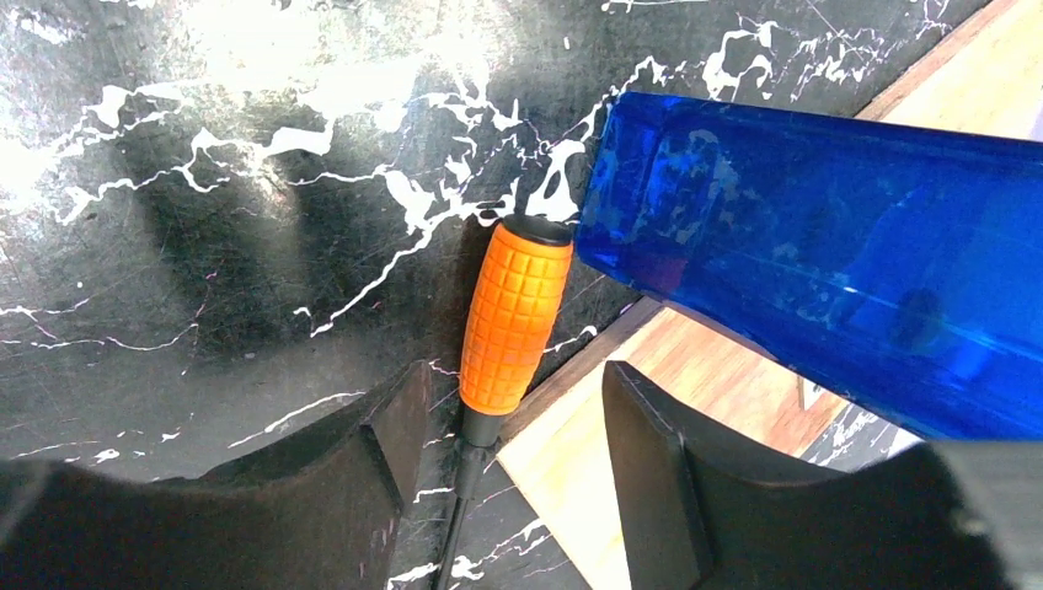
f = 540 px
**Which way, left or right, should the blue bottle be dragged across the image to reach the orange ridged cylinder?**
Left

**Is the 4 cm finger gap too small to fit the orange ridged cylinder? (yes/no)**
No

